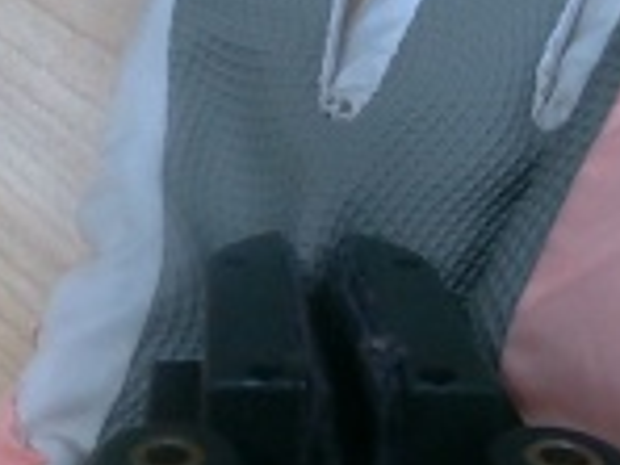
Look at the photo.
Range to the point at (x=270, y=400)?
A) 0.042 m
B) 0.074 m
B
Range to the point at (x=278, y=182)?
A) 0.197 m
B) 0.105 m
B
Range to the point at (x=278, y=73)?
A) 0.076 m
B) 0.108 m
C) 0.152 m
B
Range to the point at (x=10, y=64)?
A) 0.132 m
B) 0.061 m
A
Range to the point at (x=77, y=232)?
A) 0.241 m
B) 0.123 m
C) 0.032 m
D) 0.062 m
B
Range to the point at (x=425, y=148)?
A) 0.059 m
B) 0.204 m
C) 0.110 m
C
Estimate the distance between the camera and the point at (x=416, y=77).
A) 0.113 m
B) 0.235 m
A
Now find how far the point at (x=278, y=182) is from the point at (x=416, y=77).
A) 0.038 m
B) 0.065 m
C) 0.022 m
C
